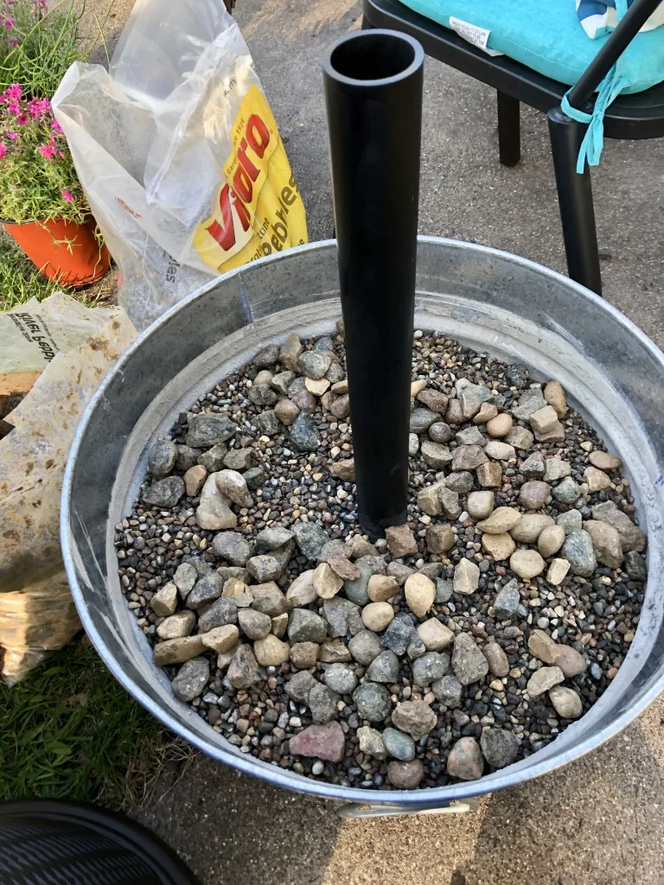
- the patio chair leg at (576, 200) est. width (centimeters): 3.3
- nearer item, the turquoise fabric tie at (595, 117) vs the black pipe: black pipe
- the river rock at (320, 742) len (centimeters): 4.5
